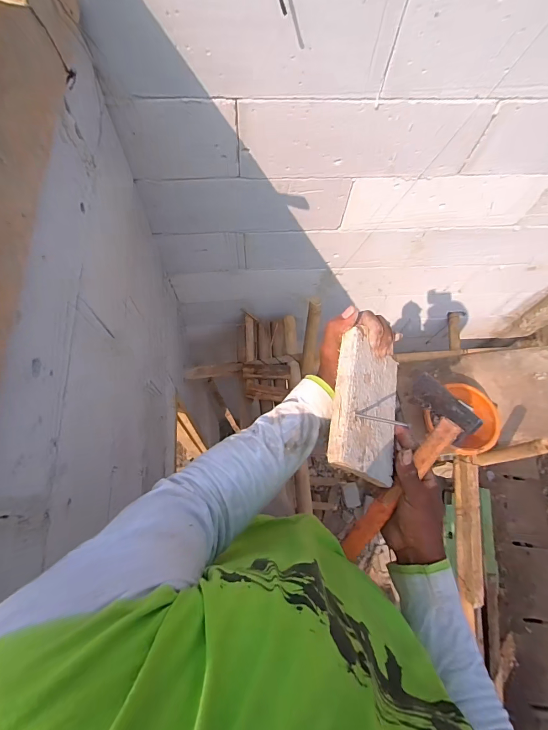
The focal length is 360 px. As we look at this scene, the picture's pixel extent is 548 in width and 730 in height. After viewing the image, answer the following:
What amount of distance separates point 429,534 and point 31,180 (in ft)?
2.112

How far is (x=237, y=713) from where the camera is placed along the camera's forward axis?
14.9 centimetres

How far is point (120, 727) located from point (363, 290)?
61.68 inches

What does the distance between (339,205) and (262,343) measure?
2.340 ft

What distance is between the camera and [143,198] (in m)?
1.016

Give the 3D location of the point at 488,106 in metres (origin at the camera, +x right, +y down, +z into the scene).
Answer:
(0.513, -0.618, 0.860)

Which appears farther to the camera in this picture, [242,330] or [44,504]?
[242,330]

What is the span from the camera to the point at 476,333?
2.112 meters

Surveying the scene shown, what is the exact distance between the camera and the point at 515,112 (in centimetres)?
86.5

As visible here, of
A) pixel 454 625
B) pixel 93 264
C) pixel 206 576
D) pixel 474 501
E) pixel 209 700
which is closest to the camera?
pixel 209 700

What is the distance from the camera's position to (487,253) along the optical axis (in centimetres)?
139.7

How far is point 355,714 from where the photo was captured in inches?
7.10

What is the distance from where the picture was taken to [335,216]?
1.148 m

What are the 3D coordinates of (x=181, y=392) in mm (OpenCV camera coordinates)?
(-493, 145, 1921)

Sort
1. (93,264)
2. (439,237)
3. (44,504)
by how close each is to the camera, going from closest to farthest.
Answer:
(44,504) → (93,264) → (439,237)

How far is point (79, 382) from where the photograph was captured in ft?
1.898

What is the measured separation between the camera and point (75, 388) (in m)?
0.563

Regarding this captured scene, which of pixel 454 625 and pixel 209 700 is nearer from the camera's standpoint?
pixel 209 700

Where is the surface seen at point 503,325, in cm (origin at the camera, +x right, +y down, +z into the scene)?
(127.5, -22.0, 200.3)

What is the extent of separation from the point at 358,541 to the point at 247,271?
1.212 metres

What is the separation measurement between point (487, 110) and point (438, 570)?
1.019 metres

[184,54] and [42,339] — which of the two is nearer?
[42,339]

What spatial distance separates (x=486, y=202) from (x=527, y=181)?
11.2 cm
